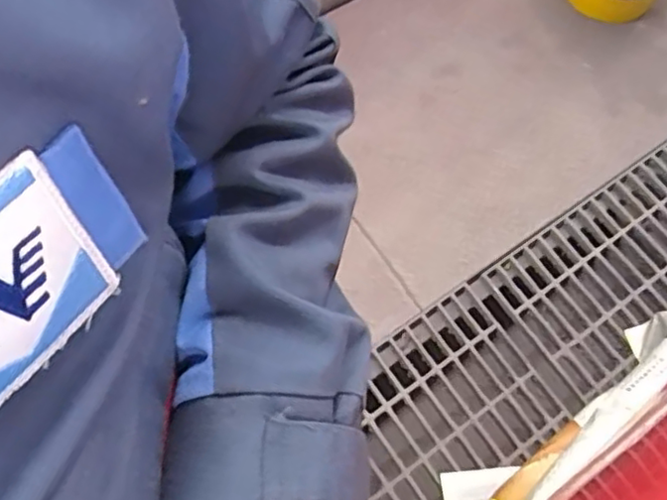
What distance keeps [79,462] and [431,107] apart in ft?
4.510

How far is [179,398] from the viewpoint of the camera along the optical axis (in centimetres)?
25.6

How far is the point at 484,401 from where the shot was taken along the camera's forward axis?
4.136 ft

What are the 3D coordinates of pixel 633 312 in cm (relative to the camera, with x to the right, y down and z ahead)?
(62.2, 13.1, 129.0)

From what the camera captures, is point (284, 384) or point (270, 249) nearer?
point (284, 384)

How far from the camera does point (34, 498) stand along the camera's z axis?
18.5cm

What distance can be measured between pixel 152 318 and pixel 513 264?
120.3 centimetres

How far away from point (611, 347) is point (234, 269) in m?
1.194

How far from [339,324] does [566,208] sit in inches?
47.33

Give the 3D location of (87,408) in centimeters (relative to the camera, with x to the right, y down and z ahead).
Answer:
(-7.1, 4.5, 19.8)

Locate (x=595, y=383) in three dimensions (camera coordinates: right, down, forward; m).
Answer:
(0.524, 0.266, 1.264)

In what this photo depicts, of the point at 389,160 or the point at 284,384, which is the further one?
the point at 389,160

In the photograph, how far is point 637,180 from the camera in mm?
1372

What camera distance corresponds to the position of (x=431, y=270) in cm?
132.9

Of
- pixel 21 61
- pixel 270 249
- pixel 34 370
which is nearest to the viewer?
pixel 21 61

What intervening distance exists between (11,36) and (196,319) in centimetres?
14.2

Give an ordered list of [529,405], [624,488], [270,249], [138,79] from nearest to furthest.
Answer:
[138,79] → [270,249] → [624,488] → [529,405]

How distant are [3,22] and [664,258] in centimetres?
140.8

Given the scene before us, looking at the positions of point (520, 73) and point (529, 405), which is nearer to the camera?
point (529, 405)

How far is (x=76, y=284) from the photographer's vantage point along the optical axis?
19.2 cm

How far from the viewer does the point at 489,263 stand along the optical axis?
132.0 cm

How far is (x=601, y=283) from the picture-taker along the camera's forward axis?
1314mm

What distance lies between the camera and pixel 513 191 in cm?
136.9
